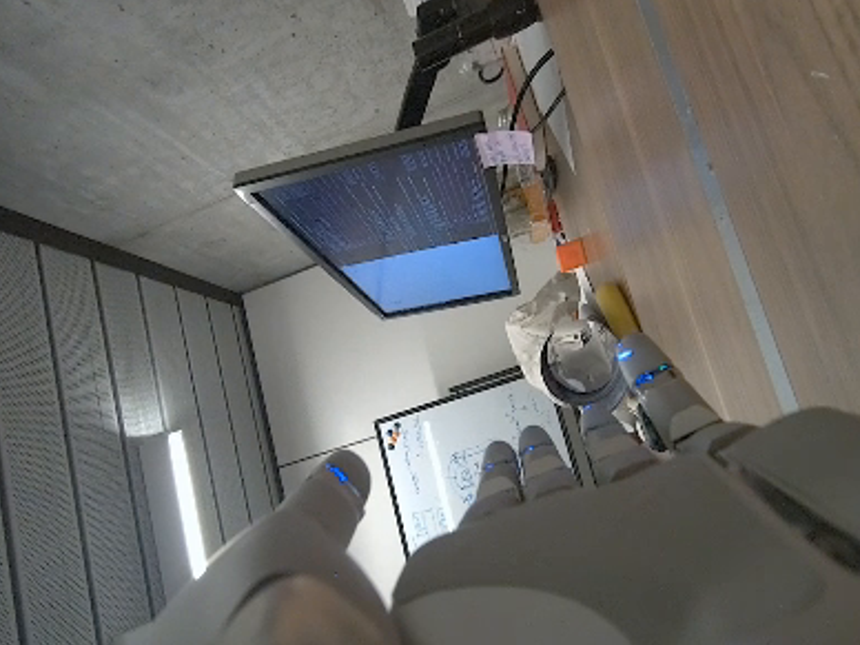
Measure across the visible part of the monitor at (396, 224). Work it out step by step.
Real span ≈ 36.5 cm
Edge pixels: (299, 245), (499, 203)
Apparent span = √((499 - 299)² + (245 - 203)²) = 204 px
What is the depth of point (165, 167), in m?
1.567
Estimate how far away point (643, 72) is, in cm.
31.1
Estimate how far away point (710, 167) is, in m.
0.258
